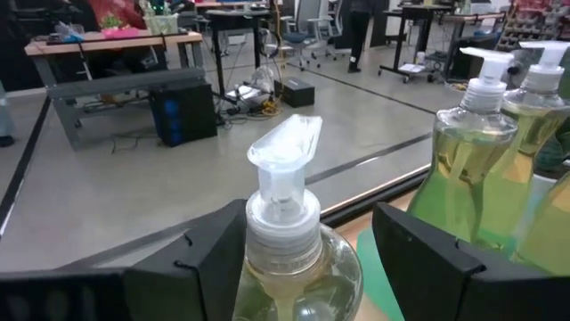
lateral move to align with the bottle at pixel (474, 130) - right by 0.144 meters
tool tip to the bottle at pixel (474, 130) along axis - 0.136 meters
